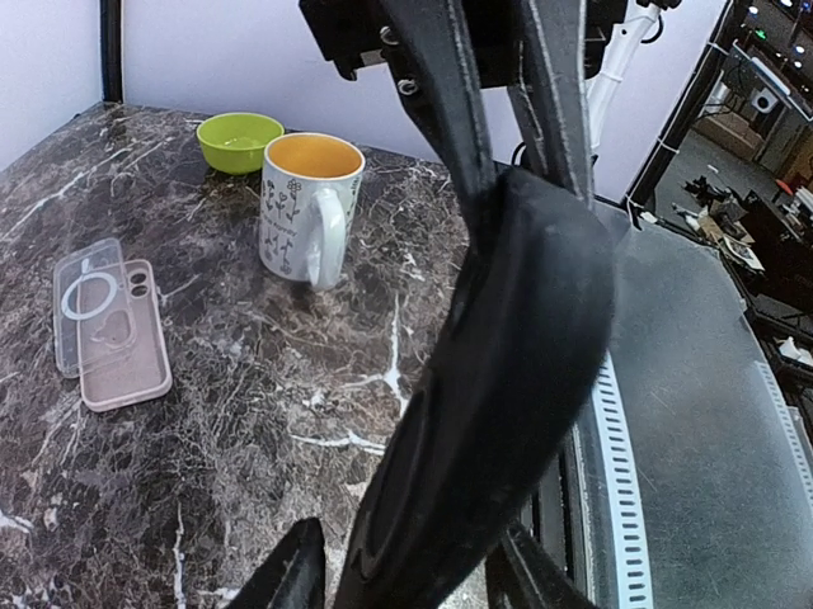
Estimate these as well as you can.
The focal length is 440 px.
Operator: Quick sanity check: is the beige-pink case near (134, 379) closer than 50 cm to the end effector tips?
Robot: Yes.
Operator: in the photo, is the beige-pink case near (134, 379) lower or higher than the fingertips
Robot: Higher.
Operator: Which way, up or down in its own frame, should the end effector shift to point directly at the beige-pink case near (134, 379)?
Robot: Down.
